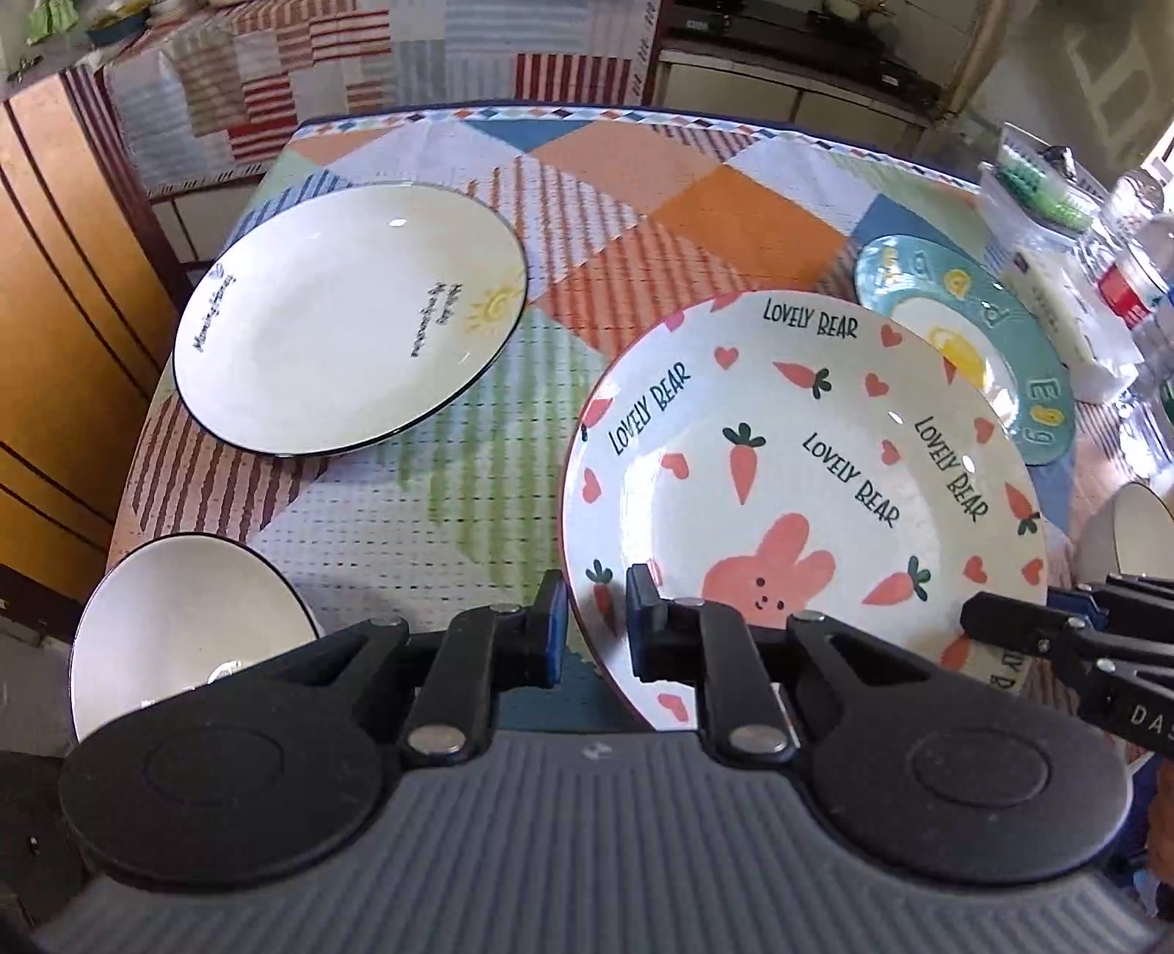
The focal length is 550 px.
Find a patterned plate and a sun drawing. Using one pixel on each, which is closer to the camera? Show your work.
Patterned plate: at (784, 452), depth ≈ 20.9 cm
Sun drawing: at (499, 306), depth ≈ 27.9 cm
Compare the depths: 20.9 < 27.9
Closer: patterned plate
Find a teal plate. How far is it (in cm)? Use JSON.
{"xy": [931, 289], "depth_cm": 35.3}
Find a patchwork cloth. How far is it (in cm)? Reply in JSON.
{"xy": [637, 213], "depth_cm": 36.4}
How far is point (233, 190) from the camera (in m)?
1.072
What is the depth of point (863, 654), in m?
0.085
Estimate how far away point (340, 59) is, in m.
0.860
